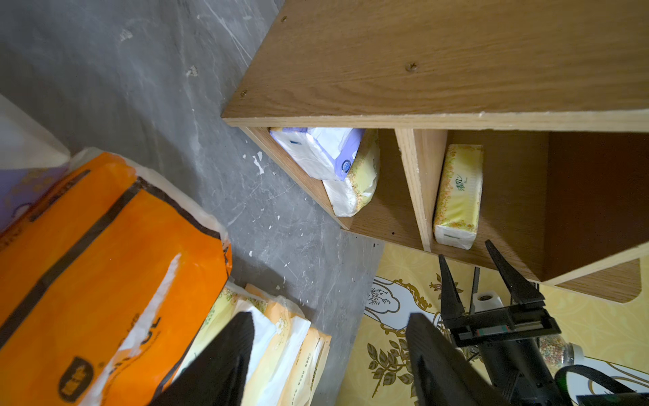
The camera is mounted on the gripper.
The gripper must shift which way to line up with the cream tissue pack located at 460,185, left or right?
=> right
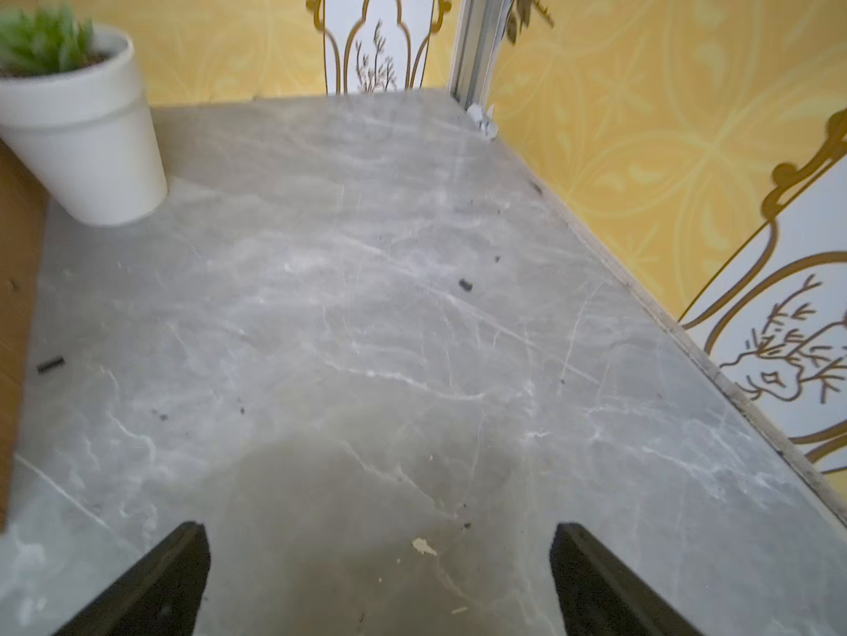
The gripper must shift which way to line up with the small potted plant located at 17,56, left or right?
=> left
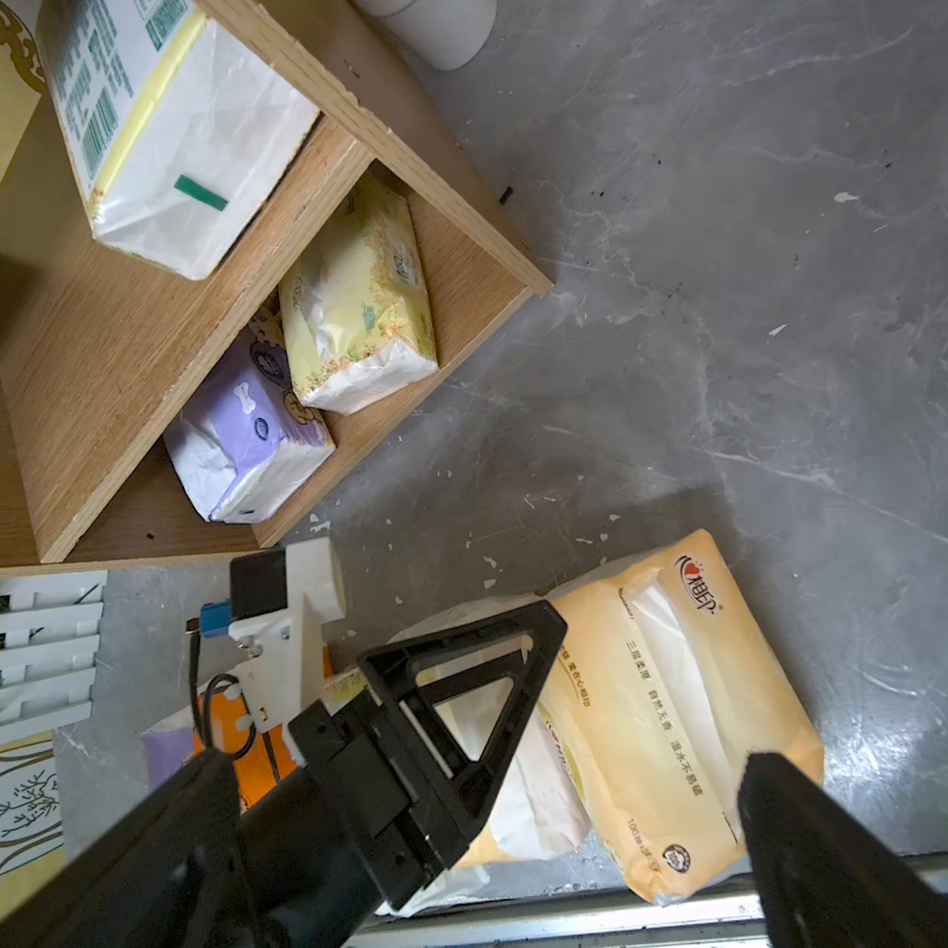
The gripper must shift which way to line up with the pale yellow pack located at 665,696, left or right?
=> right
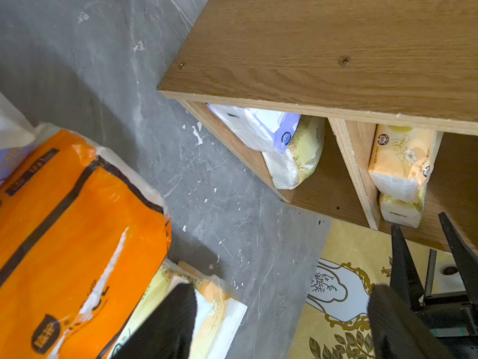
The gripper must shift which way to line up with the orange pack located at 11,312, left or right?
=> left
